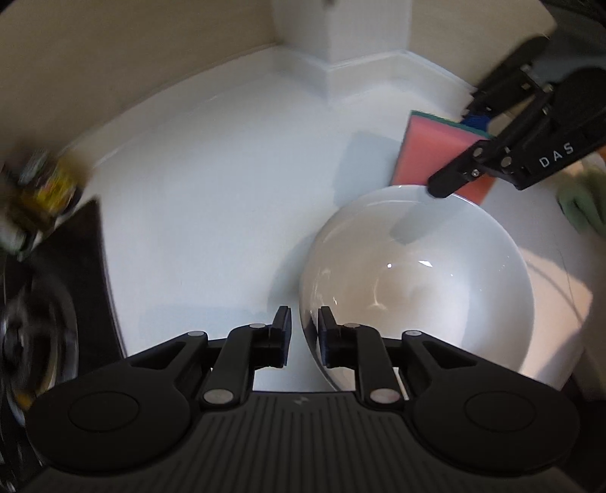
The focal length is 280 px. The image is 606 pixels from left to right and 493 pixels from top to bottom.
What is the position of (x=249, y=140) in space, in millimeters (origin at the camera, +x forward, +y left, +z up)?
(338, 70, 138)

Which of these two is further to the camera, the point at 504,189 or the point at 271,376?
the point at 504,189

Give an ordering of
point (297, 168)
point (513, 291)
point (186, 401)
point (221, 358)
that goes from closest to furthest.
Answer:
point (186, 401)
point (221, 358)
point (513, 291)
point (297, 168)

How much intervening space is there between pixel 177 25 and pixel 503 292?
19.10 inches

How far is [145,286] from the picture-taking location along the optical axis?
0.25 metres

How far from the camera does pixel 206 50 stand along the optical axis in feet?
1.12

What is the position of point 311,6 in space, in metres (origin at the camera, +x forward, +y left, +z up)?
(0.270, -0.008, 0.316)

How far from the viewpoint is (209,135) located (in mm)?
351

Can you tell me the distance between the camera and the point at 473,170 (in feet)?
0.48

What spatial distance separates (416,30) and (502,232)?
0.34m

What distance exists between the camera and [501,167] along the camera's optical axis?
0.12 meters

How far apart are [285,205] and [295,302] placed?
101mm

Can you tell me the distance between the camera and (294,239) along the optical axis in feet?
0.87

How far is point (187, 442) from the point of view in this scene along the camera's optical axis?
0.146ft

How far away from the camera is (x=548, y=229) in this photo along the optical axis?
0.25 meters

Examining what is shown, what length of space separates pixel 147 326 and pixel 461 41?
0.48 m

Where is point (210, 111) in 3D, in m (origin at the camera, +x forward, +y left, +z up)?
(0.380, 0.142, 0.210)

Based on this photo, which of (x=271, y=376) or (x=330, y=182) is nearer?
(x=271, y=376)

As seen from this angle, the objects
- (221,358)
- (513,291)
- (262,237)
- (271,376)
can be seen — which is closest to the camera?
(221,358)

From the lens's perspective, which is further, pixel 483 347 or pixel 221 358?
pixel 483 347

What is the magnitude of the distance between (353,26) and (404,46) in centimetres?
10.2

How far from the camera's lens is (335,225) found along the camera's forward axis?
179 mm

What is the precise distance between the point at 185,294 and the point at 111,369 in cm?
19.5
